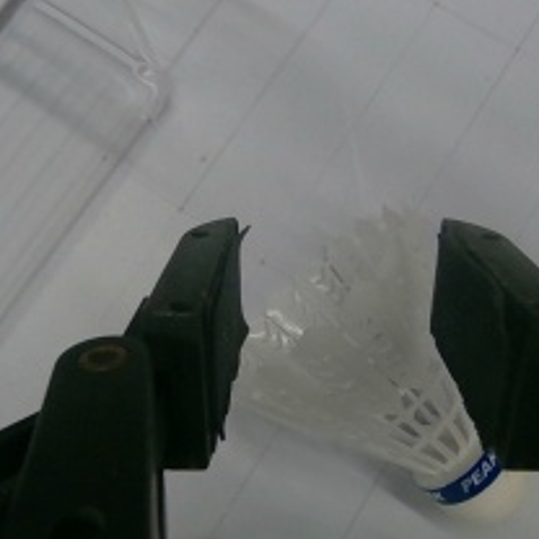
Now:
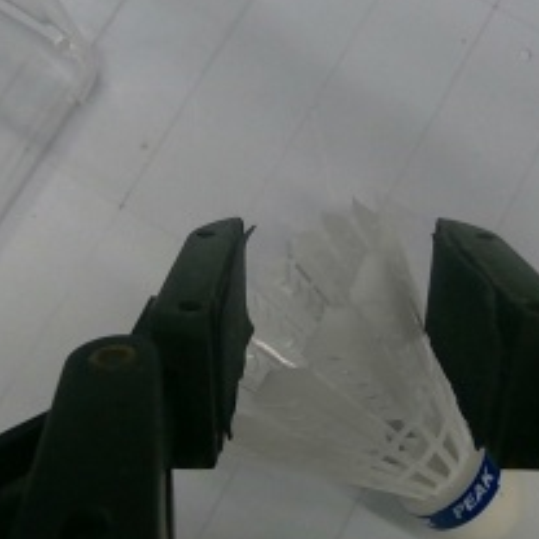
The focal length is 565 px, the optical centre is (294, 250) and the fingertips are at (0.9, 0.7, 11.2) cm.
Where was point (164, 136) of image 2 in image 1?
[221, 150]
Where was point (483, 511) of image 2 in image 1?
[489, 487]
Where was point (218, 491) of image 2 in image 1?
[257, 454]
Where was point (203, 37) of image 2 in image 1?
[259, 68]
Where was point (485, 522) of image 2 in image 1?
[491, 498]
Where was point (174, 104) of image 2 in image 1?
[231, 124]
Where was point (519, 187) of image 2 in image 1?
[537, 206]
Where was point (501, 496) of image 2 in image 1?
[506, 474]
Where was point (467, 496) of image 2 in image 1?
[475, 471]
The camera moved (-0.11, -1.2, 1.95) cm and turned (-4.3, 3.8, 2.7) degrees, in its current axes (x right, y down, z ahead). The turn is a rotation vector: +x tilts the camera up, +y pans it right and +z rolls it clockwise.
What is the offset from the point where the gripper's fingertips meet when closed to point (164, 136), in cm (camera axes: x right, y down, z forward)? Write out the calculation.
Match in image 1: (221, 150)
Lens distortion: small
With the camera's turn undone = (221, 150) rotated by (4.3, -3.8, -2.7) degrees = (175, 109)
Parallax in y = 109 − 136 = -27 px
Pixels from centre = 109 − 250 = -141 px
Depth = (focal length × move down − pixels from centre × move ahead) ÷ parallax = (565 × (-1.2) − (-141) × 1.95) ÷ (-27) = (-678 − (-274.95)) ÷ (-27) = -403.05 ÷ (-27) = 14.9 cm
Right of the camera = (x − centre x) × depth ÷ focal length = (164 − 294) × 14.9 ÷ 565 = -3.4 cm
Down from the camera = (y − centre y) × depth ÷ focal length = (136 − 250) × 14.9 ÷ 565 = -3.0 cm
Offset = (right, down, depth) − fingertips = (-3.4, -3.0, 14.9) − (0.9, 0.7, 11.2) = (-4.3, -3.7, 3.7) cm
Would closing now pinch that exact spot? no
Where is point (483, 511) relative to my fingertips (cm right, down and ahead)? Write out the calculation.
Match in image 1: (489, 487)
Lens distortion: small
With the camera's turn undone = (489, 487) rotated by (4.3, -3.8, -2.7) degrees = (453, 426)
Parallax in y = 426 − 511 = -85 px
Pixels from centre = 426 − 250 = 176 px
Depth = (focal length × move down − pixels from centre × move ahead) ÷ parallax = (565 × (-1.2) − 176 × 1.95) ÷ (-85) = (-678 − 343.2) ÷ (-85) = -1021.2 ÷ (-85) = 12.0 cm
Right of the camera = (x − centre x) × depth ÷ focal length = (483 − 294) × 12.0 ÷ 565 = 4.0 cm
Down from the camera = (y − centre y) × depth ÷ focal length = (511 − 250) × 12.0 ÷ 565 = 5.5 cm
Offset = (right, down, depth) − fingertips = (4.0, 5.5, 12.0) − (0.9, 0.7, 11.2) = (3.1, 4.8, 0.8) cm
Would closing now pinch that exact spot? no
